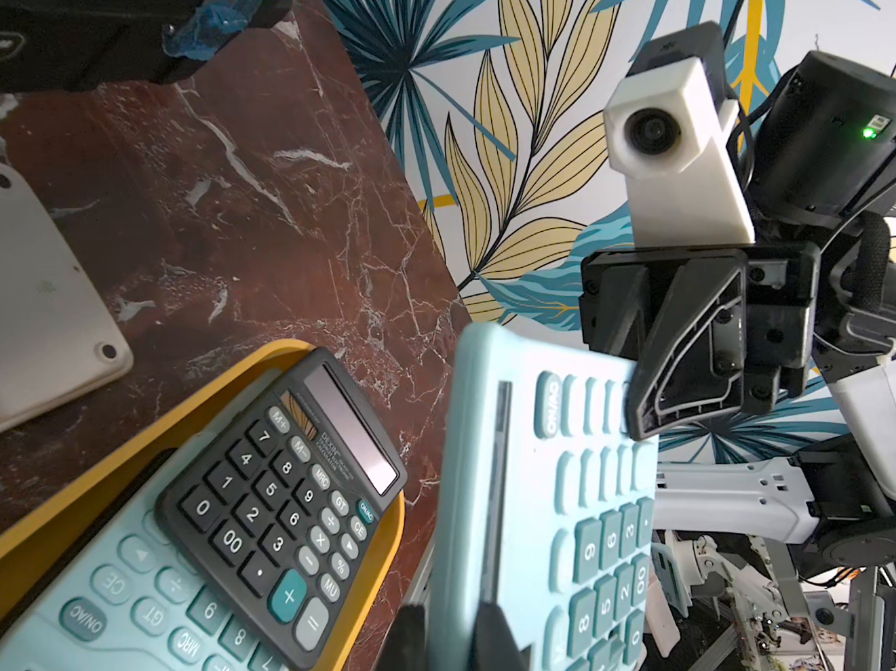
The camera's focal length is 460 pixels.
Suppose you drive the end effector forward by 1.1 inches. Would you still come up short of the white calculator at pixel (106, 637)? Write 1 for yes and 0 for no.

1

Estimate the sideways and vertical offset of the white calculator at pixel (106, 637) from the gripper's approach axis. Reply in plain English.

The sideways and vertical offset from the gripper's axis to the white calculator at pixel (106, 637) is 13.7 centimetres left and 8.7 centimetres down.

